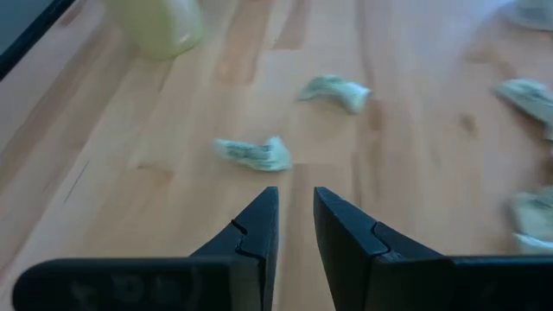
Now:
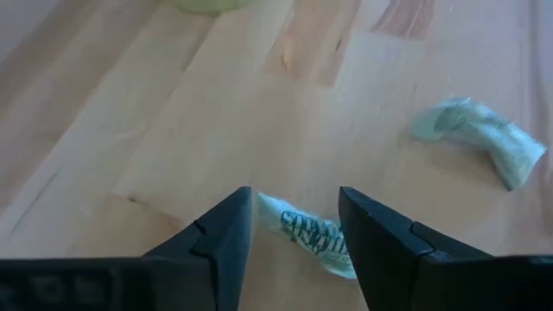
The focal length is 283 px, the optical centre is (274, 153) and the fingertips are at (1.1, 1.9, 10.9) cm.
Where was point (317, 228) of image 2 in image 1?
[246, 147]
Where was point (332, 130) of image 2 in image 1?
[255, 105]
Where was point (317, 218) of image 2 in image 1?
[247, 144]
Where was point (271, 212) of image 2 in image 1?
[221, 146]
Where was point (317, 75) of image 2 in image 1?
[243, 79]
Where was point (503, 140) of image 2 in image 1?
[342, 88]
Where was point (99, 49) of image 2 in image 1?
[101, 88]
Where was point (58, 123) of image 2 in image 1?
[82, 133]
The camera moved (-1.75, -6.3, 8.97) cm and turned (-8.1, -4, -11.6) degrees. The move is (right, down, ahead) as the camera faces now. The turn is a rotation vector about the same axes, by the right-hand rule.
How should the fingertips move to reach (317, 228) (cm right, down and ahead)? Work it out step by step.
Match in image 1: (246, 147)
Lens distortion: small
With the camera's turn undone = (246, 147) rotated by (8.1, 4, 11.6) degrees = (271, 103)
Parallax in y = 103 − 228 = -125 px
Pixels from centre = 103 − 153 = -50 px
Depth = (focal length × move down − pixels from centre × move ahead) / parallax = (283 × (-6.3) − (-50) × 8.97) / (-125) = (-1782.9 − (-448.5)) / (-125) = -1334.4 / (-125) = 10.7 cm
Right of the camera = (x − centre x) × depth / focal length = (317 − 274) × 10.7 / 283 = 1.6 cm
Down from the camera = (y − centre y) × depth / focal length = (228 − 153) × 10.7 / 283 = 2.8 cm
From the fingertips = (right, down, depth) − fingertips = (1.6, 2.8, 10.7) − (1.1, 1.9, 10.9) = (0.5, 0.9, -0.2) cm
Between the fingers? yes
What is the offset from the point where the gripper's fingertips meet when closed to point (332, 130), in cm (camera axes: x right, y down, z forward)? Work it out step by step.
Match in image 1: (255, 105)
Lens distortion: small
With the camera's turn undone = (255, 105) rotated by (8.1, 4, 11.6) degrees = (289, 62)
Parallax in y = 62 − 130 = -68 px
Pixels from centre = 62 − 153 = -91 px
Depth = (focal length × move down − pixels from centre × move ahead) / parallax = (283 × (-6.3) − (-91) × 8.97) / (-68) = (-1782.9 − (-816.27)) / (-68) = -966.63 / (-68) = 14.2 cm
Right of the camera = (x − centre x) × depth / focal length = (332 − 274) × 14.2 / 283 = 2.9 cm
Down from the camera = (y − centre y) × depth / focal length = (130 − 153) × 14.2 / 283 = -1.2 cm
From the fingertips = (right, down, depth) − fingertips = (2.9, -1.2, 14.2) − (1.1, 1.9, 10.9) = (1.8, -3.1, 3.3) cm
Between the fingers? no
